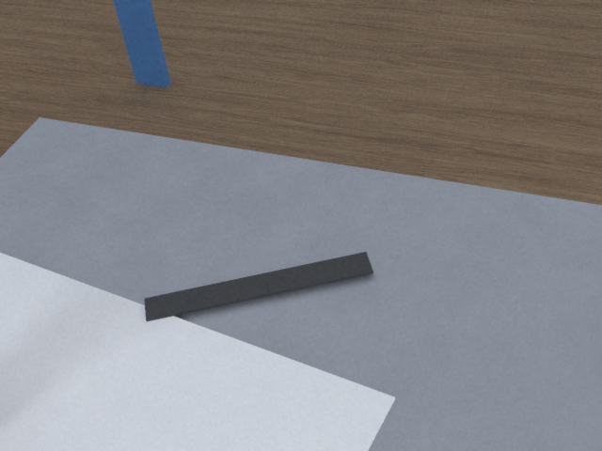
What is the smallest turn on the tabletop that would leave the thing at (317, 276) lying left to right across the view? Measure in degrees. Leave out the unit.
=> 11
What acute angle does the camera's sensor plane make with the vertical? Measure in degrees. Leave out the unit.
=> 43
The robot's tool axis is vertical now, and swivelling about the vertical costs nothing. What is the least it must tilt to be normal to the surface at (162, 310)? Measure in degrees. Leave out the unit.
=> 1
